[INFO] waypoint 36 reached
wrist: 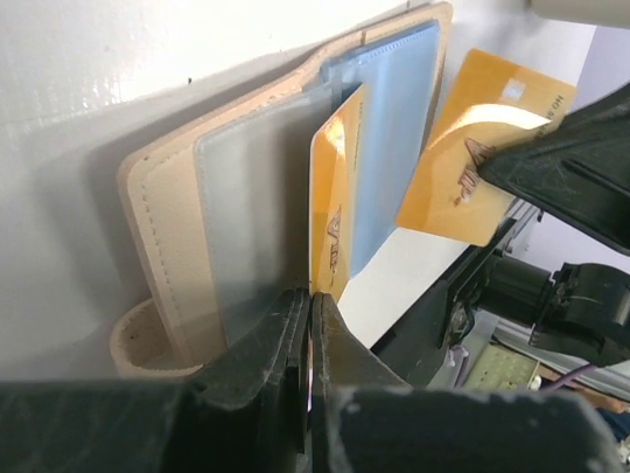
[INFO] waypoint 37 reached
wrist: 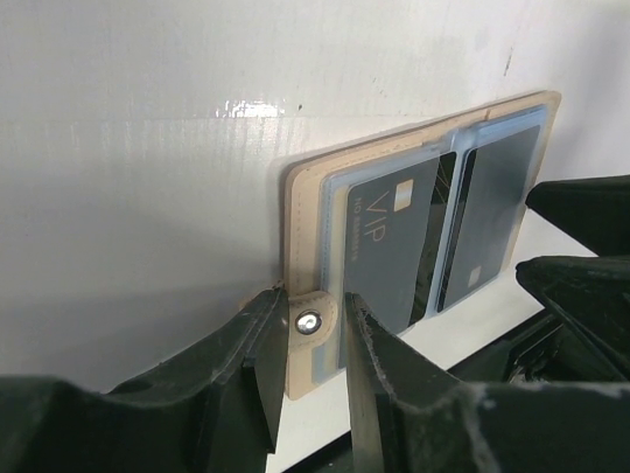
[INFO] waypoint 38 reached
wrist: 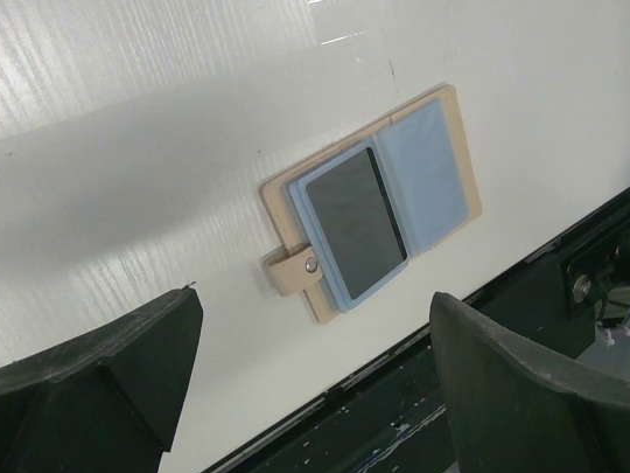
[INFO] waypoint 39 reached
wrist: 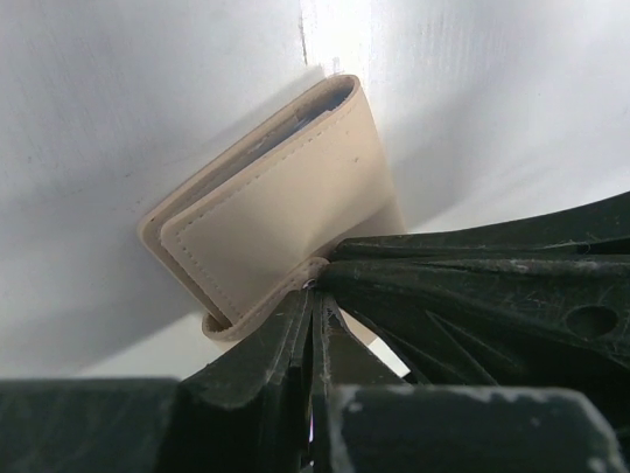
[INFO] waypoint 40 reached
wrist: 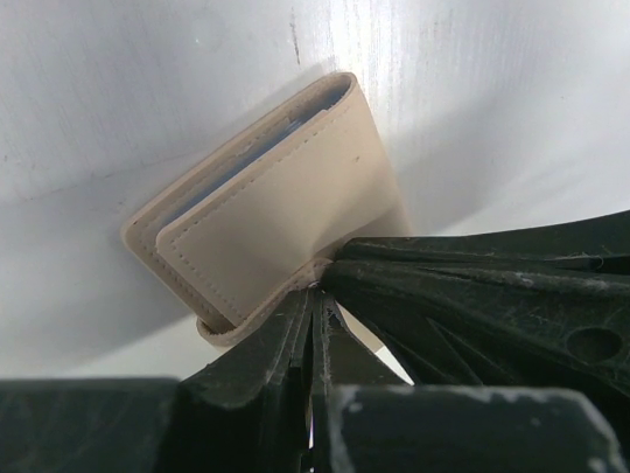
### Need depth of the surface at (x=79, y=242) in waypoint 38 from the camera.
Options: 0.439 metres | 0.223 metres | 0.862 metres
0.223 metres

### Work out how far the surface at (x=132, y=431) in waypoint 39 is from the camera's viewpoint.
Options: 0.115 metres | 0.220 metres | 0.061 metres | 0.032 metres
0.032 metres

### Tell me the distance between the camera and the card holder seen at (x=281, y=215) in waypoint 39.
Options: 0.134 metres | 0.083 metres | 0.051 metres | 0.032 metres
0.134 metres

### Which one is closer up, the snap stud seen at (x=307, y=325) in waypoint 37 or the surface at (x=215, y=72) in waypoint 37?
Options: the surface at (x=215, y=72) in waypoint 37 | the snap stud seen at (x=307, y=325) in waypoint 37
the surface at (x=215, y=72) in waypoint 37

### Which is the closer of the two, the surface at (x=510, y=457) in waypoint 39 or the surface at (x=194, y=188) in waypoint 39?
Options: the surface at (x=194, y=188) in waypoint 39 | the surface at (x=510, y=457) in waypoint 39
the surface at (x=510, y=457) in waypoint 39

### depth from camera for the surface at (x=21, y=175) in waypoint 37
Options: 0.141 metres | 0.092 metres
0.092 metres

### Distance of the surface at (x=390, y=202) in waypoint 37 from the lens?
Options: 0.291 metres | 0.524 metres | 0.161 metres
0.161 metres

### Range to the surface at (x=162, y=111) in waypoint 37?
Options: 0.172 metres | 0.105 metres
0.105 metres

